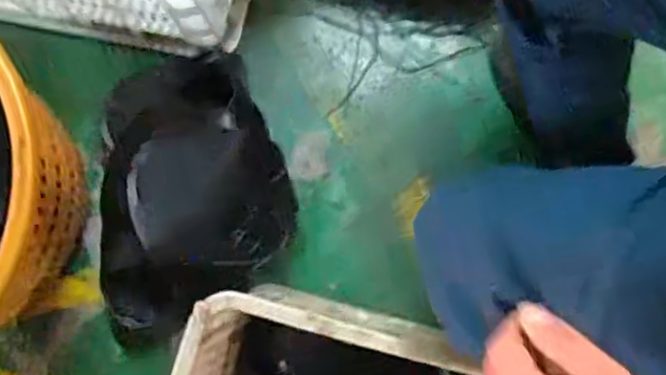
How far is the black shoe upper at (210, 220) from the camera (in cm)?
86.3
